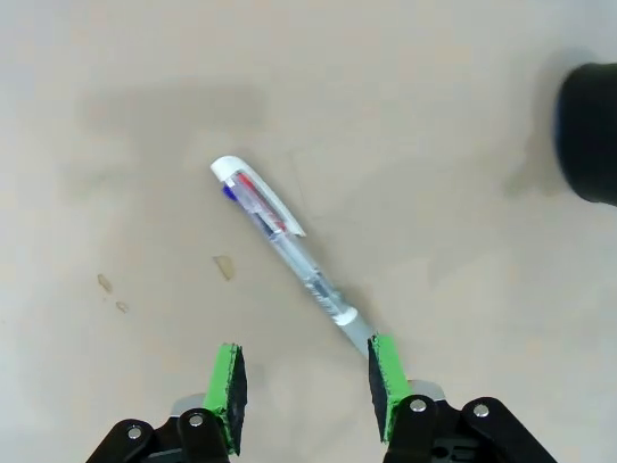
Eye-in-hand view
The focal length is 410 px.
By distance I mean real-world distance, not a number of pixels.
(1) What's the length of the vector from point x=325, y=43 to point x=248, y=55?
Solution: 3.3 centimeters
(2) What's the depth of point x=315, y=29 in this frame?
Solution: 16.5 centimeters
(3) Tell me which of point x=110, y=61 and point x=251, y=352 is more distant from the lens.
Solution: Point x=251, y=352
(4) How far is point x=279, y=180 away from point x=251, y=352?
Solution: 8.5 centimeters
